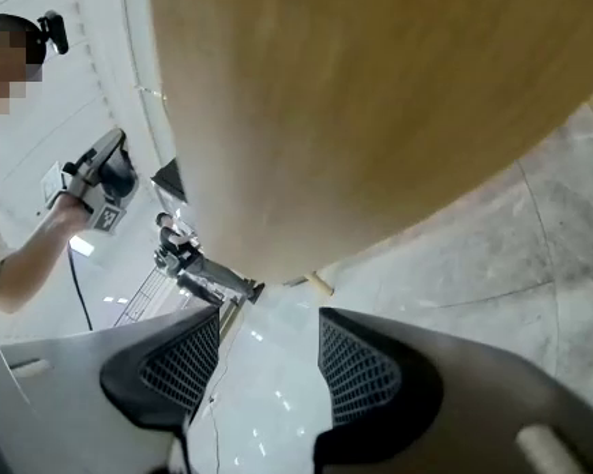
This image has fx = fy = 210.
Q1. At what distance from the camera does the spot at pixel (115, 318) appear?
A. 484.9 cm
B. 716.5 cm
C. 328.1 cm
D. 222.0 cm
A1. C.

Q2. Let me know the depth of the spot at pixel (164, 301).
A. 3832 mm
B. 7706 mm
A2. A.

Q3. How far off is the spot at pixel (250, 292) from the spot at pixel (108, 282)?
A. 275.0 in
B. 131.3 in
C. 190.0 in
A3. B.

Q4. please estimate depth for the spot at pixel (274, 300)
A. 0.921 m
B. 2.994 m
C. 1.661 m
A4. C.

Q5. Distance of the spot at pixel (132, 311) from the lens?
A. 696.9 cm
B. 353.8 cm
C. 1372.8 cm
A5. B.

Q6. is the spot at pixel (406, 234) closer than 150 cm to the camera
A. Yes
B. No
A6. A.

